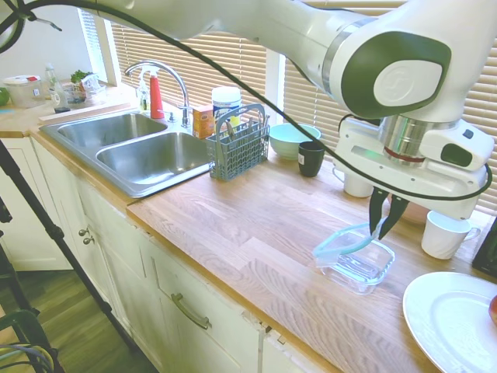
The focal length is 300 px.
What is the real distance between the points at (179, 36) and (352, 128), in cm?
28.0
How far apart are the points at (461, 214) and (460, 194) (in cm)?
2.8
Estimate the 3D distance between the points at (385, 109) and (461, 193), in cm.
16.3
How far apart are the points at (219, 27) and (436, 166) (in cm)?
30.2
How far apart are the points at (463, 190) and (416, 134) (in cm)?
9.2
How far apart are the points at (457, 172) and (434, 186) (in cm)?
3.8
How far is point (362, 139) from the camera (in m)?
0.433
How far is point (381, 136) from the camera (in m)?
0.399
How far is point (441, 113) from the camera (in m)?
0.335
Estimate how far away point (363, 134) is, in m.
0.429
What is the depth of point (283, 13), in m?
0.346
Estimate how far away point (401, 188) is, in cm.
42.1
